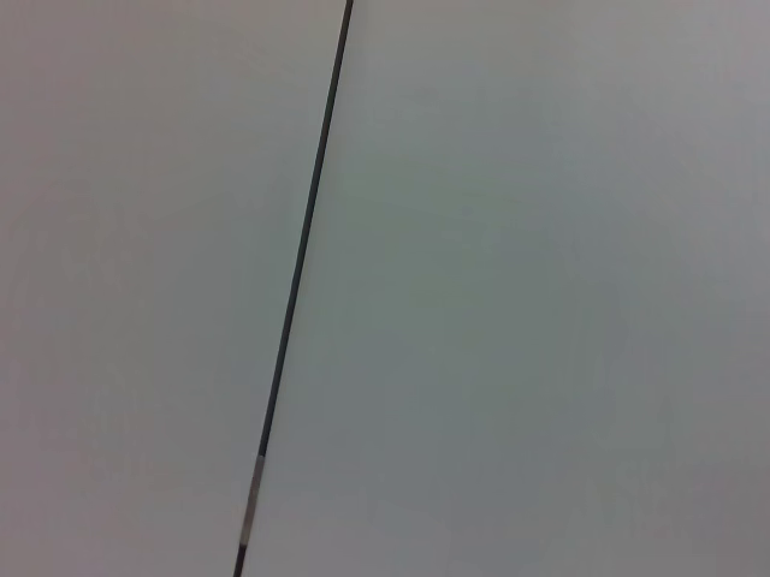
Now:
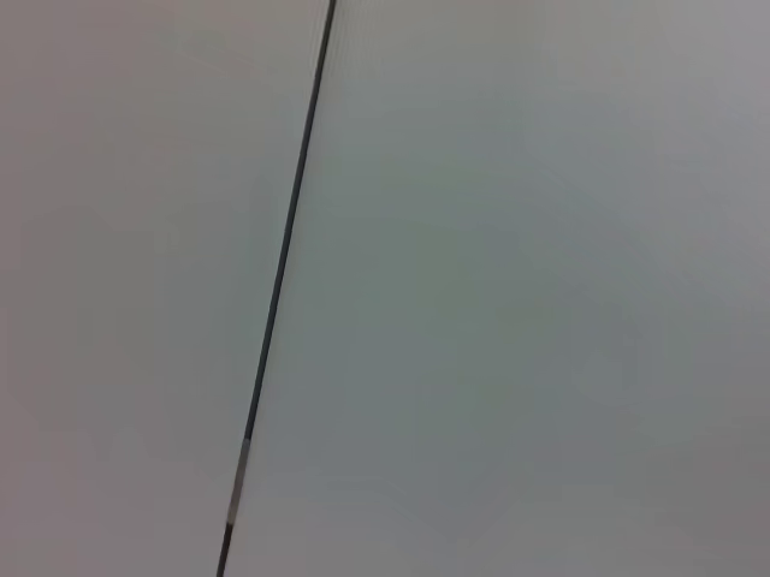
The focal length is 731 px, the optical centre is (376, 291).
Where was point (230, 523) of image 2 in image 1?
[243, 544]
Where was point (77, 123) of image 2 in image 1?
[81, 111]
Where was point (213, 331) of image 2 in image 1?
[225, 334]
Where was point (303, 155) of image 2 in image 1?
[322, 146]
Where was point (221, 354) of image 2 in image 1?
[234, 358]
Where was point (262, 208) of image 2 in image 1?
[279, 202]
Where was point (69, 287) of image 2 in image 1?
[71, 287]
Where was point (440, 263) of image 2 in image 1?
[469, 262]
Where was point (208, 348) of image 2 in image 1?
[220, 352]
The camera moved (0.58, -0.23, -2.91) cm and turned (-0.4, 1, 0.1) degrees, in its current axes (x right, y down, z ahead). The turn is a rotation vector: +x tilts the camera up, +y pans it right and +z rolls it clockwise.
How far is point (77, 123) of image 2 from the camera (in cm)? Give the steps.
Match in image 1: (81, 111)
Lens distortion: small
Without the rotation = (81, 111) rotated by (0.4, -1, -0.1) degrees = (65, 105)
Parallax in y = 105 - 123 = -18 px
Pixels from centre = 105 - 291 = -186 px
Depth = (focal length × move down - pixels from centre × move ahead) / parallax = (731 × (-0.23) - (-186) × (-2.91)) / (-18) = (-168.13 - 541.26) / (-18) = -709.39 / (-18) = 39.4 cm
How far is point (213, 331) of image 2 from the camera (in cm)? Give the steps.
Match in image 1: (225, 334)
Lens distortion: small
Without the rotation = (225, 334) rotated by (0.4, -1, -0.1) degrees = (212, 329)
Parallax in y = 329 - 331 = -2 px, too small to triangulate
Estimated depth ≈ 39.8 cm
